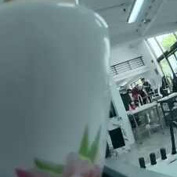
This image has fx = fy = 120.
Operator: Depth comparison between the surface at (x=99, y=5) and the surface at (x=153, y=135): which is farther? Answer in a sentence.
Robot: Of the surface at (x=99, y=5) and the surface at (x=153, y=135), the more remote from the camera is the surface at (x=153, y=135).
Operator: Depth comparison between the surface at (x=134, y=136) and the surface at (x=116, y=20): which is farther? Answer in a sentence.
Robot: Of the surface at (x=134, y=136) and the surface at (x=116, y=20), the more remote from the camera is the surface at (x=134, y=136).
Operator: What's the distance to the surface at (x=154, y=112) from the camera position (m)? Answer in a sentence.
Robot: The surface at (x=154, y=112) is at a depth of 3.49 m.
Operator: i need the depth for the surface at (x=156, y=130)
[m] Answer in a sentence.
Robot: Relative to the camera, the surface at (x=156, y=130) sits at a depth of 3.26 m.
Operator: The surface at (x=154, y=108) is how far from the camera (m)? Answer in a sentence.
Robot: The surface at (x=154, y=108) sits 3.23 m from the camera.
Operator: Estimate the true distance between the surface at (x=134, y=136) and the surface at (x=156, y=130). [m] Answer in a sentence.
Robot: The surface at (x=156, y=130) lies at a distance from the surface at (x=134, y=136) of about 0.69 m.
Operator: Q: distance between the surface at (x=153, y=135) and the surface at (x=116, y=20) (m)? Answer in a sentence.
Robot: Going straight from the surface at (x=153, y=135) to the surface at (x=116, y=20) covers 3.03 m.
